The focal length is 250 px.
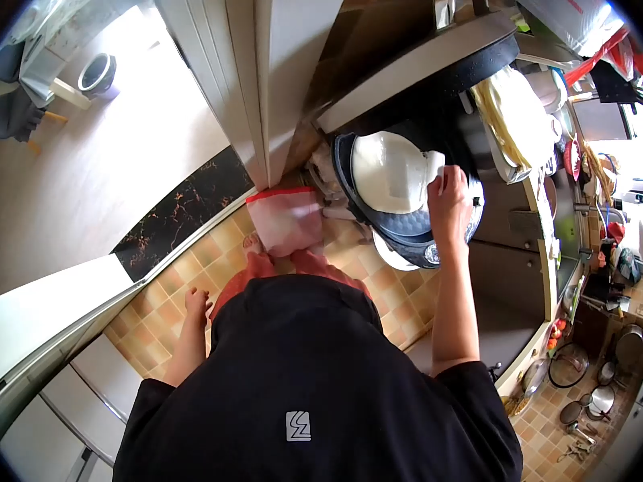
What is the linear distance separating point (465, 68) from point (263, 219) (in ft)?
3.621

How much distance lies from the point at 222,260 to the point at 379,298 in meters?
0.952

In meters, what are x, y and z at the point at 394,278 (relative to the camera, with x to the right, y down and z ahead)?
(0.457, 0.237, 1.498)

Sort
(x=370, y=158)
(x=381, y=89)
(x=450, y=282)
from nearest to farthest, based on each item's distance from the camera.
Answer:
1. (x=381, y=89)
2. (x=450, y=282)
3. (x=370, y=158)

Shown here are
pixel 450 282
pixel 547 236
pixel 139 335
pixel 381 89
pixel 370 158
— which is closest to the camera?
pixel 381 89

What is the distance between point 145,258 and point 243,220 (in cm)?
61.5

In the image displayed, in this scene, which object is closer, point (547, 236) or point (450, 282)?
point (450, 282)

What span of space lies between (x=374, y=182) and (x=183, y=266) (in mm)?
1131

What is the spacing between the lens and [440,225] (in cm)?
37.5

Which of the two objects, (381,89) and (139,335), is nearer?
(381,89)

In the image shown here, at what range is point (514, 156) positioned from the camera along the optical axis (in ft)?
1.197

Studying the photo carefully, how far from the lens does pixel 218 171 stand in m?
1.220

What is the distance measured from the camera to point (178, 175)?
3.704 feet

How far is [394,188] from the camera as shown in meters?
0.491

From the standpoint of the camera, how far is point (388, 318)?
149.0cm

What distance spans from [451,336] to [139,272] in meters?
1.453

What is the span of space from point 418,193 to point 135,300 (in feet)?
4.898

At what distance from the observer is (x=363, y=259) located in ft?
4.597

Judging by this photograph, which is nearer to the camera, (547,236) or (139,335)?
(547,236)

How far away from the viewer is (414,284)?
1514 mm

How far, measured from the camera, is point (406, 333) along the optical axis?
158.1cm

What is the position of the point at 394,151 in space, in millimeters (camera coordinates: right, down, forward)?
(153, -187, 478)

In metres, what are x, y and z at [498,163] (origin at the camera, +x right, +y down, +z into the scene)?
(0.394, -0.176, 0.428)
